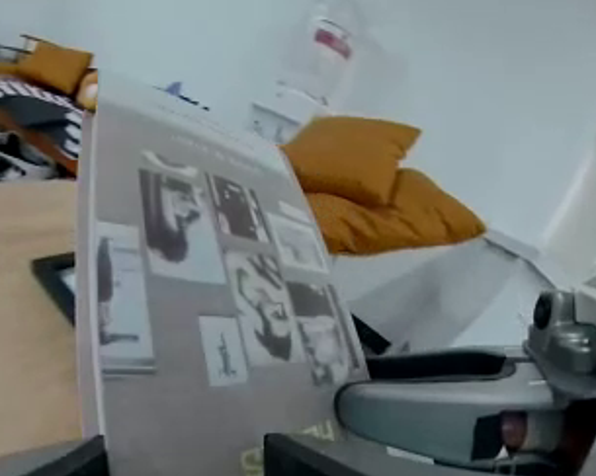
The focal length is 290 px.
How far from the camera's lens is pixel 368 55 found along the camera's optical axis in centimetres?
138.6

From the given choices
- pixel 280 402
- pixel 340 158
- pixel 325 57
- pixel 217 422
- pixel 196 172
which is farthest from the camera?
pixel 325 57

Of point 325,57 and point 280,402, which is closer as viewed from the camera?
point 280,402

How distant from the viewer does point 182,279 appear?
0.113 metres

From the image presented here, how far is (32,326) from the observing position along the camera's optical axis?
16.5cm

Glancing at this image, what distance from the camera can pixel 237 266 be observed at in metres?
0.120

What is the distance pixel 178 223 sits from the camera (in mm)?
117

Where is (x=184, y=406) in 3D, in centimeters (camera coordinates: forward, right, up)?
(7.8, -3.3, -5.3)

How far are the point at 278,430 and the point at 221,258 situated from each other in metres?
0.071

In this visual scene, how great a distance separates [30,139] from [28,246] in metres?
1.570

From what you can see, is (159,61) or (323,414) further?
(159,61)

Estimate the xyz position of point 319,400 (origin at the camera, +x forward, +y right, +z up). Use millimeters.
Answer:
(118, 13, -68)

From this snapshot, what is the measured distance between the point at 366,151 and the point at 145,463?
38.03 inches

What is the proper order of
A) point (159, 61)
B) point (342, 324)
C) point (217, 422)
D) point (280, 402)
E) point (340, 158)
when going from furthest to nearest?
point (159, 61), point (340, 158), point (342, 324), point (280, 402), point (217, 422)

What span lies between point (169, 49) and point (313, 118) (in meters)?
1.142

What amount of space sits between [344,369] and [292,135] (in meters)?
1.184

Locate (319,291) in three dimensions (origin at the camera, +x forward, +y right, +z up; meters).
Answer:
(0.186, 0.014, -0.032)

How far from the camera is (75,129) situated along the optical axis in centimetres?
106.8

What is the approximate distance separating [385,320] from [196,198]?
189.9 centimetres

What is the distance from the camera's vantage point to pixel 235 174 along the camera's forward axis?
0.509 feet

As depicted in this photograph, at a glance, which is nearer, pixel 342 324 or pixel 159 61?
pixel 342 324

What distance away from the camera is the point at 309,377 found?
11.9 centimetres

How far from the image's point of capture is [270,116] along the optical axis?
125.6cm
